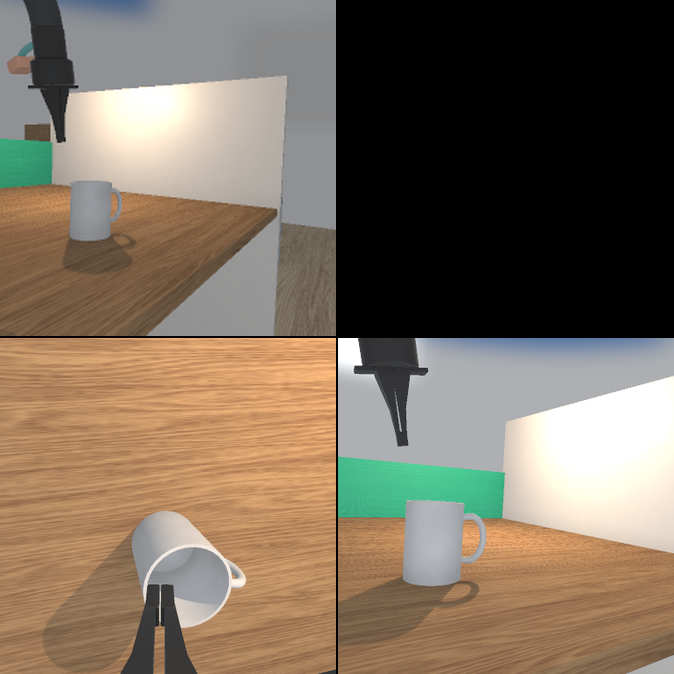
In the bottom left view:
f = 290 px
The mug at (x=184, y=566) appears at a camera distance of 14.5 inches.
The depth of point (x=248, y=565) is 15.7 inches.
Measured from the camera, point (x=181, y=611) is 11.3 inches away.
The camera sees point (x=109, y=353) at a depth of 11.8 inches.
The real-world distance between point (x=50, y=530) and the mug at (x=184, y=566) is approximately 6.6 inches.
The additional distance from the camera to point (x=227, y=659), beyond point (x=50, y=530), is 4.0 inches.
